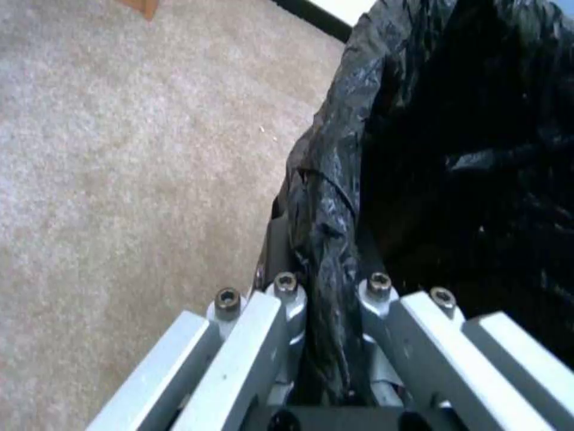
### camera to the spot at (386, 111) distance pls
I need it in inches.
Around 6.1 inches

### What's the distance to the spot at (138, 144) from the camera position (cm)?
Around 46.8 centimeters

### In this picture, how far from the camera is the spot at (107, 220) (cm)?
Around 39.2 centimeters

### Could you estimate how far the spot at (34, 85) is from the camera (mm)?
Around 432 millimeters

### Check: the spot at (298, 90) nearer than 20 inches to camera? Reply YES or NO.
NO

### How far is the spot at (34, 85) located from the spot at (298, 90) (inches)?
Around 20.8 inches

